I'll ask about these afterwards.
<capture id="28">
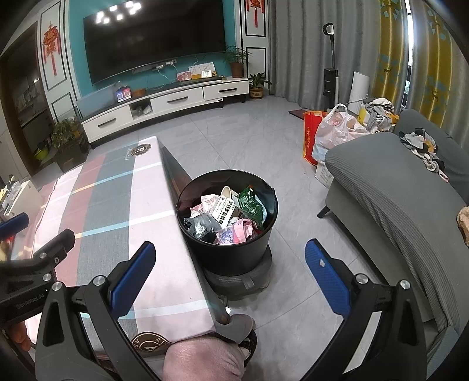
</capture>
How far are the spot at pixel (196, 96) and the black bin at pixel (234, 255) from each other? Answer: 1.944 meters
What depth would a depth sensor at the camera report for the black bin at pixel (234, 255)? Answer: 0.331 meters
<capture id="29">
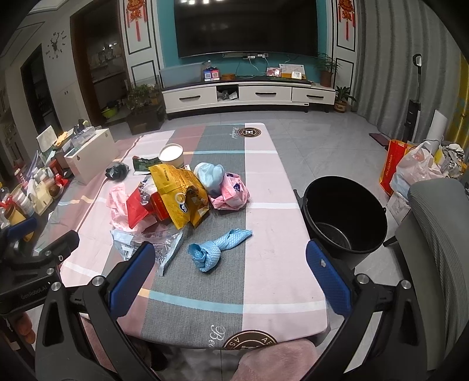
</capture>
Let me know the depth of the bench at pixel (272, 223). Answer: 0.339 meters
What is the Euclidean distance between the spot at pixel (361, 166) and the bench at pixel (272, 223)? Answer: 1.226 meters
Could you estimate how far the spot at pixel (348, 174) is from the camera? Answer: 1.063 meters
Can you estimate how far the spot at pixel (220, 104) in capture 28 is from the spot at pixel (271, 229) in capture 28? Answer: 2.041 meters
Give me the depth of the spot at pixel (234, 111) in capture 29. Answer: 1.927 meters
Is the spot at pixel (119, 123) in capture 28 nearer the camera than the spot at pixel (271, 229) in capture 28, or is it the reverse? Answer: the spot at pixel (271, 229) in capture 28
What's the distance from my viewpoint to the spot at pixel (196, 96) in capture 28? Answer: 1.821 meters
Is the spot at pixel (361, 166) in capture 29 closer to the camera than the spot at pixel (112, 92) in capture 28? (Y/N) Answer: Y
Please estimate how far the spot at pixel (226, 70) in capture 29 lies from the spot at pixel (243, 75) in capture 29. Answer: 0.208 meters
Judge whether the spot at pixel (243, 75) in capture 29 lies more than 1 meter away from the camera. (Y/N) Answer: Y
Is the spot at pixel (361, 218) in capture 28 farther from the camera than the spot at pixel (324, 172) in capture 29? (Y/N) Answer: N
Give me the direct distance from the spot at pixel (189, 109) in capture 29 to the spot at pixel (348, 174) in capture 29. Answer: 1.690 meters
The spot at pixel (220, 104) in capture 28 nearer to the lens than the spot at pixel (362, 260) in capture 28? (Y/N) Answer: N
